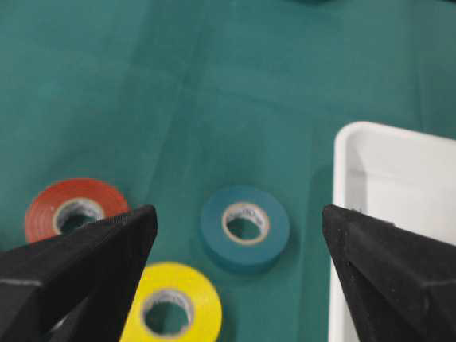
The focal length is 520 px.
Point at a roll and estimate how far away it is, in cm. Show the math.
Position in the image: (239, 254)
Edges: (200, 229), (289, 229)
Size in the image = 289 - 200 = 89 px
Real size ≈ 6.8 cm
Distance = focal length * real size / size in the image = 520 * 6.8 / 89 = 39.7 cm
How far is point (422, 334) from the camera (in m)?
0.09
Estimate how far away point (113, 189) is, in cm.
39.5
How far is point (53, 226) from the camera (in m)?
0.37
